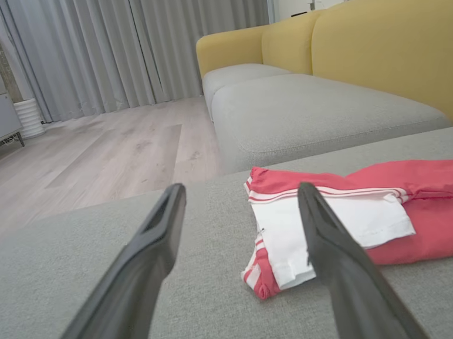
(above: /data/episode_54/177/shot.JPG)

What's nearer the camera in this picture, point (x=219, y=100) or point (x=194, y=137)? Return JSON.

{"answer": "point (x=219, y=100)"}

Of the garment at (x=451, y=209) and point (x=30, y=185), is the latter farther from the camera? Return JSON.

{"answer": true}

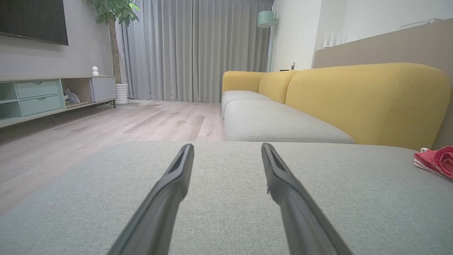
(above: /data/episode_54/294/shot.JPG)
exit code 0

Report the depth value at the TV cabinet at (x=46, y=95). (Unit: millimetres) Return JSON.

{"answer_mm": 1542}

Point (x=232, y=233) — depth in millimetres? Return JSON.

{"answer_mm": 218}

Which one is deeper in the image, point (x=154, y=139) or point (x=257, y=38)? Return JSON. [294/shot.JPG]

{"answer": "point (x=257, y=38)"}

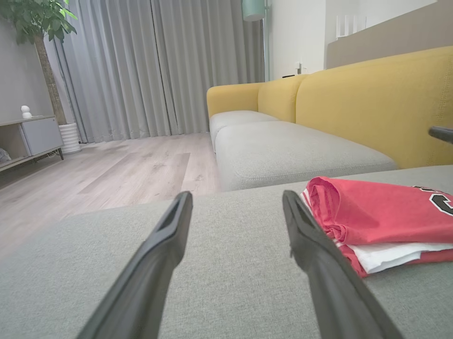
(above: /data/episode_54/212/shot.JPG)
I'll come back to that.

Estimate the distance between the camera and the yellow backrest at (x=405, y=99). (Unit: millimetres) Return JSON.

{"answer_mm": 718}

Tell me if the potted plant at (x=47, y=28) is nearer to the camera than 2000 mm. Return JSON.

{"answer": false}

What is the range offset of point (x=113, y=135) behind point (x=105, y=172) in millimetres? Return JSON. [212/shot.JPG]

{"answer_mm": 1600}

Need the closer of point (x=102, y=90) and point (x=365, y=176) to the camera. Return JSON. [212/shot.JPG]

{"answer": "point (x=365, y=176)"}

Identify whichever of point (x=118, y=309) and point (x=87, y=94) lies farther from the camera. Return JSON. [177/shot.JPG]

{"answer": "point (x=87, y=94)"}

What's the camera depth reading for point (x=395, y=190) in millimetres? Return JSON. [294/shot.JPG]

{"answer_mm": 305}

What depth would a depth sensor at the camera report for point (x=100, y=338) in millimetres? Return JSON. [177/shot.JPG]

{"answer_mm": 56}

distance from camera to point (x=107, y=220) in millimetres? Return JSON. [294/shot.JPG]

{"answer_mm": 227}

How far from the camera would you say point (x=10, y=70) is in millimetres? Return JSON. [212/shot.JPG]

{"answer_mm": 2411}

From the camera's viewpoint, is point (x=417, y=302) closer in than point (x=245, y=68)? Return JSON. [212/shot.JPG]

{"answer": true}

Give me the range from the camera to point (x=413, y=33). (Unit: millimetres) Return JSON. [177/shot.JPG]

{"answer_mm": 799}

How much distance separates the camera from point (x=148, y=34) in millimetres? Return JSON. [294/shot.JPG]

{"answer_mm": 3338}

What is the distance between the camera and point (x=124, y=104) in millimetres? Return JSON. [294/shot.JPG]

{"answer_mm": 3040}

